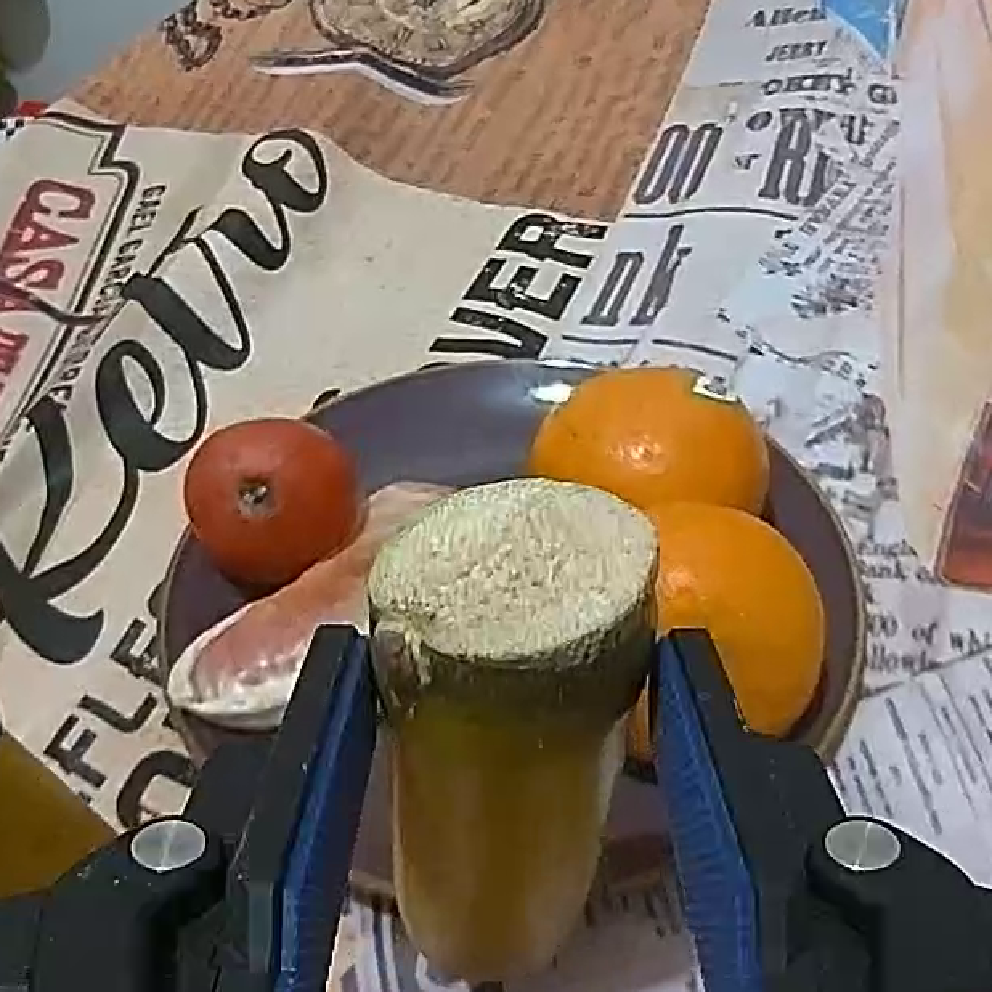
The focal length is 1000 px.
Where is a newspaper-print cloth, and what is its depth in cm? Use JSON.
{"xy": [946, 212], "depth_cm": 35.8}
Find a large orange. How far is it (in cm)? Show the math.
Position in the image: (652, 437)
Opposite edges: (557, 406), (767, 471)
Size in the image = sqrt((767 - 557)^2 + (471 - 406)^2) = 220 px
Physical size ≈ 6.0 cm
Depth = focal length * physical size / size in the image = 1000 * 6.0 / 220 = 27.3 cm
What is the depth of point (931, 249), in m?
0.348
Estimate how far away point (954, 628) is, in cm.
25.2
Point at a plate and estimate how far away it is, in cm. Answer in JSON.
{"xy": [455, 422], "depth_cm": 32.7}
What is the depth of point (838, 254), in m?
0.369
